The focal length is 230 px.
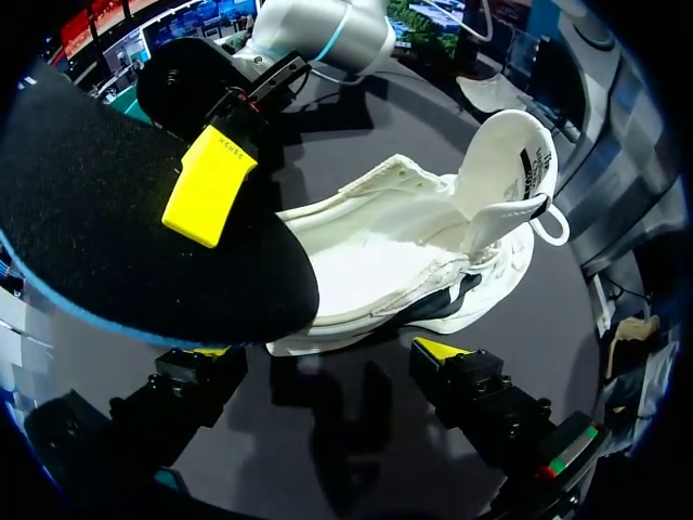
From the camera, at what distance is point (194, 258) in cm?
6.1

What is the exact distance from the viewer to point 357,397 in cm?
16.7

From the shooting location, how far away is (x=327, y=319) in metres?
0.114

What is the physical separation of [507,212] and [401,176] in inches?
2.54

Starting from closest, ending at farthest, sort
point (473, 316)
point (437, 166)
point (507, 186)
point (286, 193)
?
point (507, 186) < point (473, 316) < point (286, 193) < point (437, 166)

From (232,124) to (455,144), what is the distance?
14.01 inches

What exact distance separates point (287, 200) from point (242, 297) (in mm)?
200

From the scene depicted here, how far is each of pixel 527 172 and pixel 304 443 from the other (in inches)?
9.46

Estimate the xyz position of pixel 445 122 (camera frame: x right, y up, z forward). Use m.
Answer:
(0.199, 0.255, 0.340)

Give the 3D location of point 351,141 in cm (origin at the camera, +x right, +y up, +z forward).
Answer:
(1.8, 17.0, 30.1)

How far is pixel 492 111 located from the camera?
3.887 feet

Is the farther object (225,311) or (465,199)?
(465,199)

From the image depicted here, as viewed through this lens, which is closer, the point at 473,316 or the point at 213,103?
the point at 213,103

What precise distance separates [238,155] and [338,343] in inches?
6.12

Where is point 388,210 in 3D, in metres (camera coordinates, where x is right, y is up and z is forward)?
(0.032, 0.031, 0.144)

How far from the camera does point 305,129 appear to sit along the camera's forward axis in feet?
1.034

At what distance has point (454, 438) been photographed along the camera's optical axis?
5.64 inches

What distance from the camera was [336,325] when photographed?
0.113 m

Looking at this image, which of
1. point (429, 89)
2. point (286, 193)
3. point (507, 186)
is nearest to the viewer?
point (507, 186)

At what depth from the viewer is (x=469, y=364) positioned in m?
0.067

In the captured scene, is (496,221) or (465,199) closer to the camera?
(496,221)

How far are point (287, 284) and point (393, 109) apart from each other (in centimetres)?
40.2

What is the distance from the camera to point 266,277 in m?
0.084
